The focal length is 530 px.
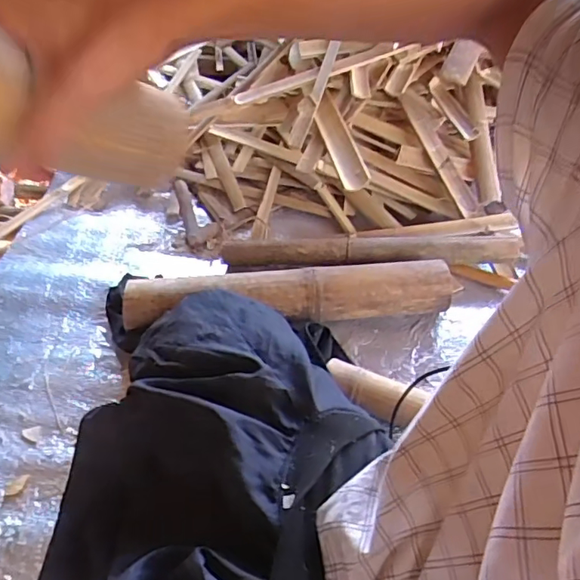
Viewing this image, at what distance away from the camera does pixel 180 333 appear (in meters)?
0.680

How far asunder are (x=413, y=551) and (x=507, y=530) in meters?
0.167

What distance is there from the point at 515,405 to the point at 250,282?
1.786 feet

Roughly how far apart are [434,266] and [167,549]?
0.568m

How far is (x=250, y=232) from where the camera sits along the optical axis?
3.479 feet

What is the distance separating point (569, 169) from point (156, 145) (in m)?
0.259

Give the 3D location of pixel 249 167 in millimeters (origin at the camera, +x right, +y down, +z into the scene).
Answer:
(-88, -267, 1155)

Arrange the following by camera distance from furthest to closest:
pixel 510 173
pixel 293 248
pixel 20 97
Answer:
pixel 293 248, pixel 510 173, pixel 20 97

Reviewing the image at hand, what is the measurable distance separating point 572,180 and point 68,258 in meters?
0.931

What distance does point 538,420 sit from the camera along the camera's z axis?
30.4 cm

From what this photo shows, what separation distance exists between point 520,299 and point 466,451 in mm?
137

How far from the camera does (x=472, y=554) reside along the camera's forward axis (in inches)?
15.28

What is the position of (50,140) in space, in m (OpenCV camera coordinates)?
(-0.129, -0.081, 0.288)

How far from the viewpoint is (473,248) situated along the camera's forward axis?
3.016 feet

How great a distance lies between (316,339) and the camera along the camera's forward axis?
0.815 metres

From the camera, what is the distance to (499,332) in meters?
0.376

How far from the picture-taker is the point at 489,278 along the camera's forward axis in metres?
0.930

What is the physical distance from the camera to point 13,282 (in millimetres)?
978

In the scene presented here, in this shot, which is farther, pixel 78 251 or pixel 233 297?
pixel 78 251

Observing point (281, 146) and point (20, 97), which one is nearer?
point (20, 97)

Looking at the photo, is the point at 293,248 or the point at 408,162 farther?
the point at 408,162

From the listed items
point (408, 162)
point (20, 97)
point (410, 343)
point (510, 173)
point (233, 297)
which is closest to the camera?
point (20, 97)

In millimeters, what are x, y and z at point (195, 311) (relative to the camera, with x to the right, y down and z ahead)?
(-126, 29, 713)
